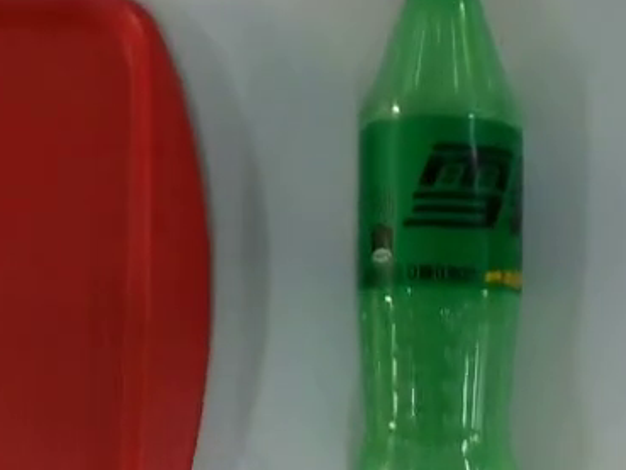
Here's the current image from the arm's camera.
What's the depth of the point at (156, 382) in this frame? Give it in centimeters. 40.1
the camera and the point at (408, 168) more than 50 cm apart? no
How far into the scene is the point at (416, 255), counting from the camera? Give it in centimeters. 35.6
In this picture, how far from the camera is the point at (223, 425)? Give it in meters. 0.406
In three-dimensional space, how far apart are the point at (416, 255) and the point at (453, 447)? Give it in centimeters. 6.7
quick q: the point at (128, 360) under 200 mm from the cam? no
